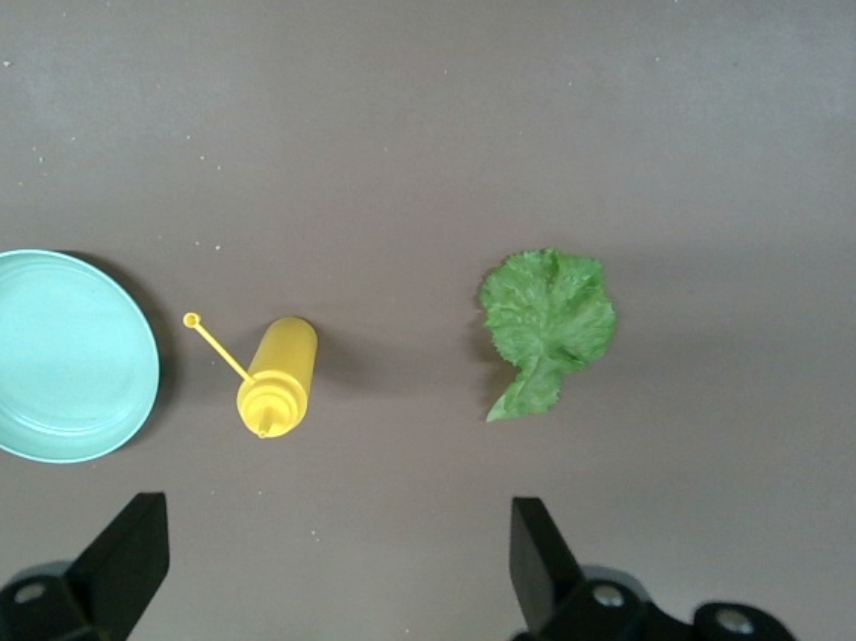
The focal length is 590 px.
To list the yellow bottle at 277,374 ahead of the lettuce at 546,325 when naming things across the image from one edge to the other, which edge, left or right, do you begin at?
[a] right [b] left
b
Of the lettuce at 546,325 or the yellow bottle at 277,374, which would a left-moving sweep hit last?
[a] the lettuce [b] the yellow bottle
b
